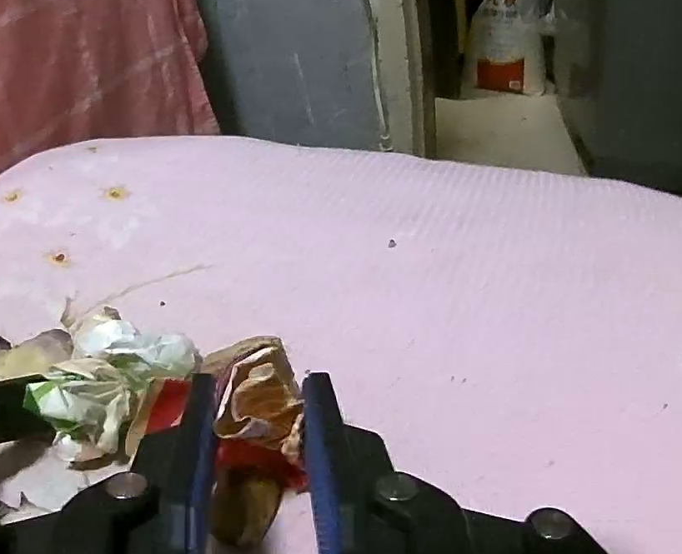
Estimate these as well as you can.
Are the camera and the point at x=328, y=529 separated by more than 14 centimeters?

no

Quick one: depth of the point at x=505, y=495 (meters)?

Maybe 0.116 meters.

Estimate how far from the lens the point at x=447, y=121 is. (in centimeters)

Roughly 132.8 centimeters from the viewpoint.

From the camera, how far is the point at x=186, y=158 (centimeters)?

26.4 centimeters.

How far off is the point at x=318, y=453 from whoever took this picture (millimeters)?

Estimated at 94 millimeters.

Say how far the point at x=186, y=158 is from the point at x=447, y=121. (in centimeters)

About 118.3 centimeters.

